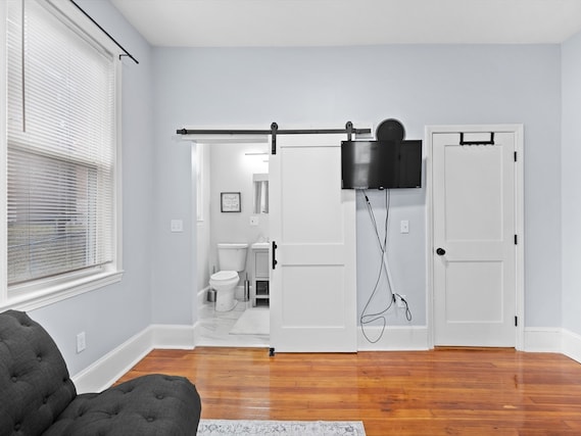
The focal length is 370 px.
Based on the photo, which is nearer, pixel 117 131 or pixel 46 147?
pixel 46 147

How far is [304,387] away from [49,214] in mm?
2084

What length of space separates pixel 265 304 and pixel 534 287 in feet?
10.6

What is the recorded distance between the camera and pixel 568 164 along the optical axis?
334 cm

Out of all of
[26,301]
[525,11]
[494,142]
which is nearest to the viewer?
[26,301]

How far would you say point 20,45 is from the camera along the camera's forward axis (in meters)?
2.04

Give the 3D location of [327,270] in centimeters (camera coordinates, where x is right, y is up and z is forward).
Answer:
(35, -50, 350)

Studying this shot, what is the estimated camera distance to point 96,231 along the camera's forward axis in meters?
2.81

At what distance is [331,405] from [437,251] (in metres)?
1.80

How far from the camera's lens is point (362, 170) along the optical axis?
3.40m

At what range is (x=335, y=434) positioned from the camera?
2.11m

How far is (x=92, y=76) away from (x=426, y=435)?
3256mm

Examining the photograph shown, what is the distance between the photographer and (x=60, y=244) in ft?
7.97

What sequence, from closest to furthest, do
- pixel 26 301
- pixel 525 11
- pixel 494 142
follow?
pixel 26 301
pixel 525 11
pixel 494 142

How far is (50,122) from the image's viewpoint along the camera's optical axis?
7.48ft

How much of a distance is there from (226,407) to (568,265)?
10.7 feet

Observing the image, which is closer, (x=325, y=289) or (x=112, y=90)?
(x=112, y=90)

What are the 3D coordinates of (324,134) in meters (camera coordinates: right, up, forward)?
(0.32, 0.80, 3.50)

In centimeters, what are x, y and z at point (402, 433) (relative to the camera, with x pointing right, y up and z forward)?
(66, -126, 213)

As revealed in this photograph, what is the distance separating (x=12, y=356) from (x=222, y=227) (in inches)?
164

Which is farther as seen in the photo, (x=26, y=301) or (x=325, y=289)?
(x=325, y=289)

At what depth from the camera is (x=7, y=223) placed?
77.1 inches

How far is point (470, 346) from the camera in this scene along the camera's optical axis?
3.47 metres
